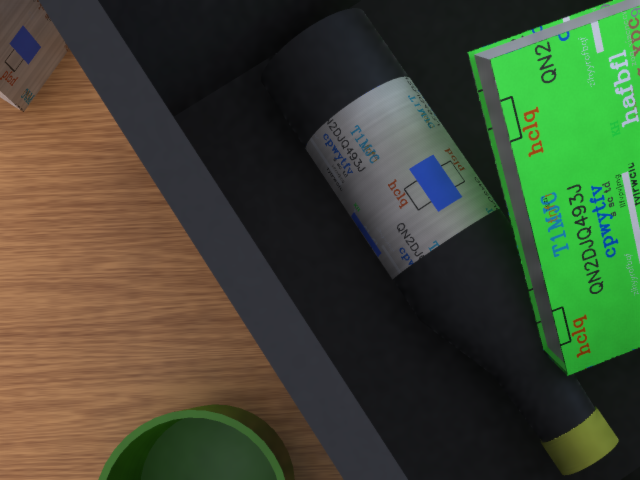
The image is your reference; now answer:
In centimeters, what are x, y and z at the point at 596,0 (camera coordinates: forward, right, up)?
(48.1, 14.5, 12.6)

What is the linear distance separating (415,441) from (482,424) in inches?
1.33

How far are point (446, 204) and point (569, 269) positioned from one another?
0.205 ft

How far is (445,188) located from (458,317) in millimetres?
57

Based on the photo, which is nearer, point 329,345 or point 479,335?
point 479,335

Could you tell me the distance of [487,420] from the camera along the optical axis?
447 millimetres

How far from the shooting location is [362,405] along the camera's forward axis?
0.448 m

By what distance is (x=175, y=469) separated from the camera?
0.444 metres

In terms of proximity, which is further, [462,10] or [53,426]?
[462,10]

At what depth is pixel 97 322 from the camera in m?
0.458

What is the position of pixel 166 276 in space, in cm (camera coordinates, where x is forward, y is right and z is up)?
(46.2, -7.7, -1.8)

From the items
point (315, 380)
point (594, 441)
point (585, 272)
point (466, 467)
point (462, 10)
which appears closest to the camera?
point (315, 380)

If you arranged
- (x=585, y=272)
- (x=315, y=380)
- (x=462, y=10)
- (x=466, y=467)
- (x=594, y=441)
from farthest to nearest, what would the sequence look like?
(x=462, y=10) → (x=466, y=467) → (x=594, y=441) → (x=585, y=272) → (x=315, y=380)

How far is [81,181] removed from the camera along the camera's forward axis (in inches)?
18.48

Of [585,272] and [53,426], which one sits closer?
[585,272]

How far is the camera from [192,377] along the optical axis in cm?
45.4

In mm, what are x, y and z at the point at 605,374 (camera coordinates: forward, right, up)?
(451, 141, -66)

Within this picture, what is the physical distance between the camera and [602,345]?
15.10 inches

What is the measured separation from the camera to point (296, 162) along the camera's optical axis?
1.532 feet

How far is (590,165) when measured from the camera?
35.8cm

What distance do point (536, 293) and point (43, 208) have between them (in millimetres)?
249

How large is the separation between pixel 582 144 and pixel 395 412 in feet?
0.546

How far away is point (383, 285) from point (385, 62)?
11.1cm
